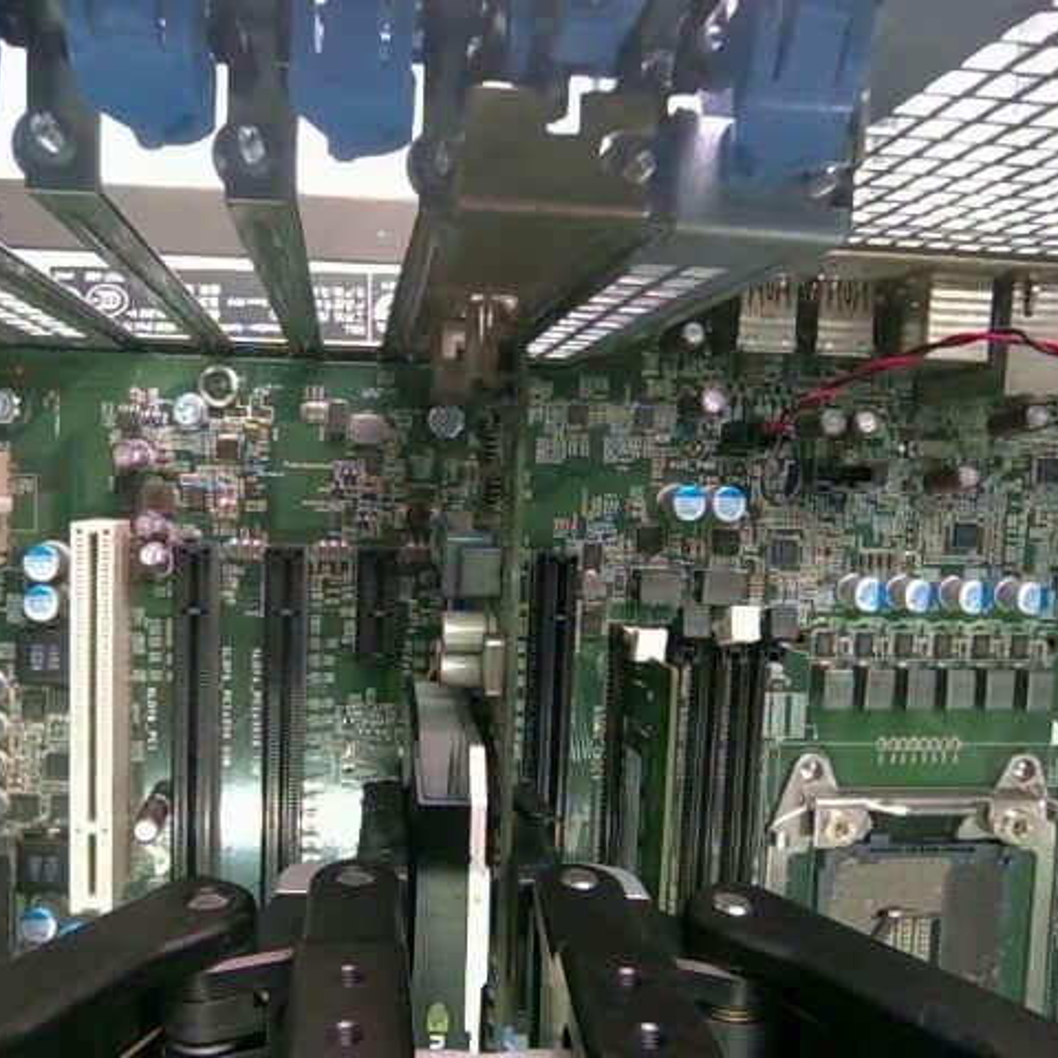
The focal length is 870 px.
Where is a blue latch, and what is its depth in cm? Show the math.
Pixel: (349, 67)
Edges: (292, 81), (413, 81)
Size in the image = 413 - 292 = 121 px
Actual size: about 1.1 cm
Distance = focal length * actual size / size in the image = 870 * 1.1 / 121 = 7.9 cm
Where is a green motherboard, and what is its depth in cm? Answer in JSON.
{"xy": [349, 472], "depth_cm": 19.9}
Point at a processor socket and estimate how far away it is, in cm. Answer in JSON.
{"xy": [909, 847], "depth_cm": 21.2}
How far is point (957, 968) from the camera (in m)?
0.22
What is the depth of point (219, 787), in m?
0.20
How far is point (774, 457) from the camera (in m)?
0.20
